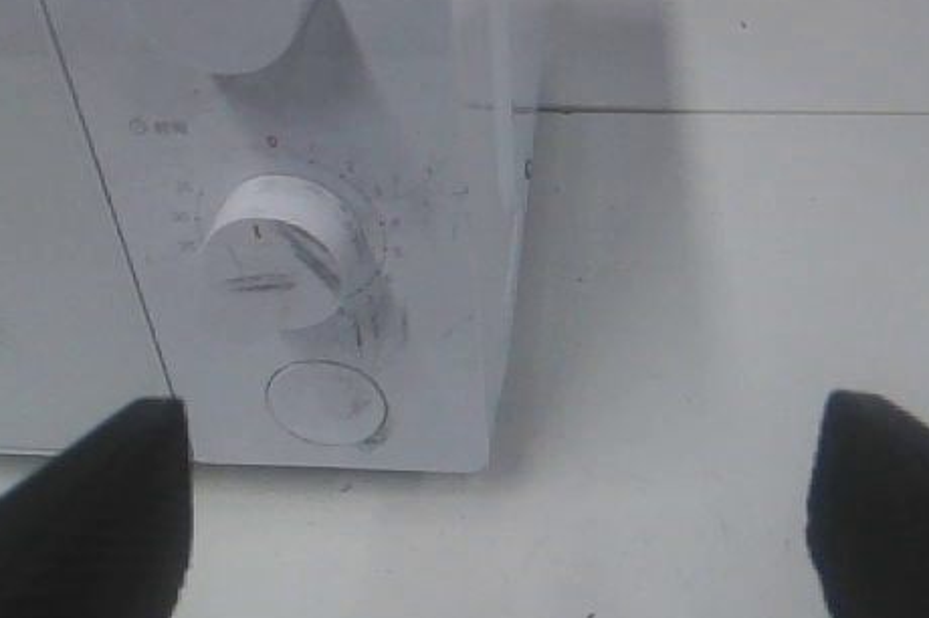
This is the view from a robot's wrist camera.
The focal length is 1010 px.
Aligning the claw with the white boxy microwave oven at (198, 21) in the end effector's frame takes 6.0 cm to the left and 3.3 cm up.
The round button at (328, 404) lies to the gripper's left.
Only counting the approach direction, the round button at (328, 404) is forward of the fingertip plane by 15.4 cm.
